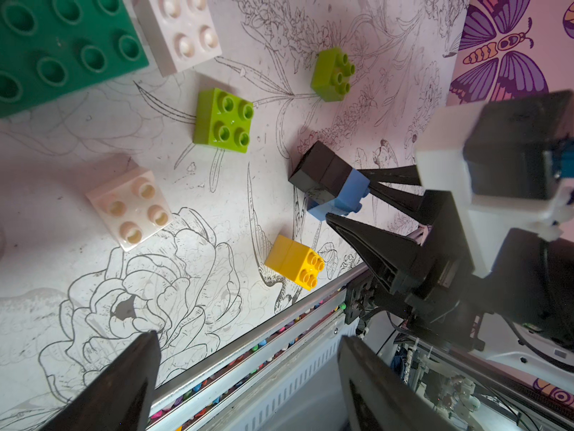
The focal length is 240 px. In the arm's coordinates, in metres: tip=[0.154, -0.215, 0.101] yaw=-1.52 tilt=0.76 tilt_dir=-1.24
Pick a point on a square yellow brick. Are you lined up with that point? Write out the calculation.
Square yellow brick: pixel (294, 261)
Where the gripper would land if it went straight down: (157, 262)
Error right in the picture ≈ 0.110 m
Error up in the picture ≈ -0.025 m
Picture right, in the arm's axes = (cos(yaw), sin(yaw)) = (cos(-1.52), sin(-1.52)) = (0.051, -0.999)
Picture up, in the arm's axes = (-sin(yaw), cos(yaw)) = (0.999, 0.051)
Move = error right * picture right + error up * picture up = 0.110 * (0.051, -0.999) + (-0.025) * (0.999, 0.051) = (-0.019, -0.111) m
New position = tip + move = (0.154, -0.215) + (-0.019, -0.111) = (0.135, -0.326) m
Length of the move = sqrt((-0.019)^2 + (-0.111)^2) = 0.113 m
Lined up (within 0.02 m)? 0.113 >= 0.02, so no
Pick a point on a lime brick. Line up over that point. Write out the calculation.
Lime brick: pixel (225, 112)
Where the gripper would land if it went straight down: (157, 262)
Error right in the picture ≈ 0.042 m
Error up in the picture ≈ 0.089 m
Picture right, in the arm's axes = (cos(yaw), sin(yaw)) = (cos(-1.52), sin(-1.52)) = (0.051, -0.999)
Picture up, in the arm's axes = (-sin(yaw), cos(yaw)) = (0.999, 0.051)
Move = error right * picture right + error up * picture up = 0.042 * (0.051, -0.999) + 0.089 * (0.999, 0.051) = (0.091, -0.037) m
New position = tip + move = (0.154, -0.215) + (0.091, -0.037) = (0.245, -0.252) m
Length of the move = sqrt(0.091^2 + (-0.037)^2) = 0.098 m
Lined up already (within 0.02 m)? 0.098 >= 0.02, so no
